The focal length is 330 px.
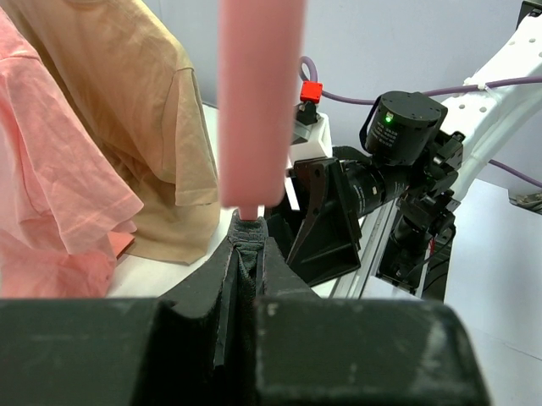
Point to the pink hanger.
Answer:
[258, 101]

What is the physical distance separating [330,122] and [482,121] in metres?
0.492

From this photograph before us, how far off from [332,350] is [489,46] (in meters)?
0.783

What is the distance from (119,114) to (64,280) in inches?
10.92

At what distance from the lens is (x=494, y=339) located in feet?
1.667

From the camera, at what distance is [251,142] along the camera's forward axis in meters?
0.092

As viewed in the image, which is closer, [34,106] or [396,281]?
[34,106]

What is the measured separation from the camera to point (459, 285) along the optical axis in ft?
1.878

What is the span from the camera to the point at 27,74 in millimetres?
259

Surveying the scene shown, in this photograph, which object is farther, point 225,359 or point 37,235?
point 37,235

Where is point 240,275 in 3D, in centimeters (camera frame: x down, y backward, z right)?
(2.4, -11.5, -0.8)

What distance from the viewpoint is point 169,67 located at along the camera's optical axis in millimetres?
409

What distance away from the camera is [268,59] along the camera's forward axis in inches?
3.17

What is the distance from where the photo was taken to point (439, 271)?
1.939 ft

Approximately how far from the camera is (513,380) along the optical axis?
468mm

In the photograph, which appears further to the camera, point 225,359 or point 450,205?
point 450,205

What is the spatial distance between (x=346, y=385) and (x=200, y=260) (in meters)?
0.550

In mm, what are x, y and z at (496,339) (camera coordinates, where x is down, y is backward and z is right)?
(207, -508, 359)
